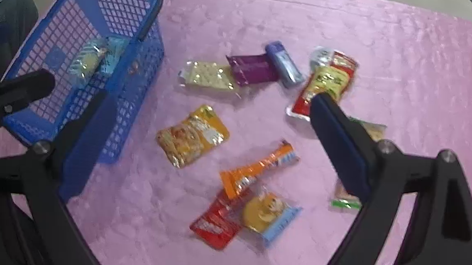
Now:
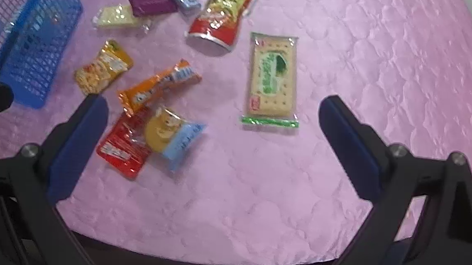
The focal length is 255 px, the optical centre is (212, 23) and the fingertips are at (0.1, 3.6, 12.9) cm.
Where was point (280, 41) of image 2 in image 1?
[372, 129]
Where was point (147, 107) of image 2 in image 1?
[250, 190]
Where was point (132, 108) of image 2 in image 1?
[235, 190]
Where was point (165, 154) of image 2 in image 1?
[264, 235]
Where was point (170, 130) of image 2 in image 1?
[272, 214]
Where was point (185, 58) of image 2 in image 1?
[286, 139]
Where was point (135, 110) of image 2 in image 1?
[238, 193]
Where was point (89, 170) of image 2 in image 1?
[172, 236]
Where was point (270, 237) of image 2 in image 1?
out of view
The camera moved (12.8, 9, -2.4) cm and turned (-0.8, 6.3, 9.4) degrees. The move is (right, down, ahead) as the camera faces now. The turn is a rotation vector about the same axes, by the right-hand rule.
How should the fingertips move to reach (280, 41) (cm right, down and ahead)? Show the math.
In image 1: (372, 129)
Lens distortion: too large to triangulate
Estimated depth ≈ 34.4 cm
Right of the camera = (x - centre x) × depth / focal length = (280 - 212) × 34.4 / 255 = 9.2 cm
Down from the camera = (y - centre y) × depth / focal length = (41 - 23) × 34.4 / 255 = 2.4 cm
Offset = (right, down, depth) - fingertips = (9.2, 2.4, 34.4) - (0.1, 3.6, 12.9) = (9.1, -1.2, 21.5) cm
Would the fingertips close on that exact spot? no
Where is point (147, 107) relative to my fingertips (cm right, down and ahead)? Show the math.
In image 1: (250, 190)
Lens distortion: too large to triangulate
Estimated depth ≈ 29.9 cm
Right of the camera ≈ -8.1 cm
Down from the camera ≈ 10.5 cm
Offset = (right, down, depth) - fingertips = (-8.1, 10.5, 29.9) - (0.1, 3.6, 12.9) = (-8.2, 6.9, 17.0) cm
Would the fingertips close on that exact spot? no
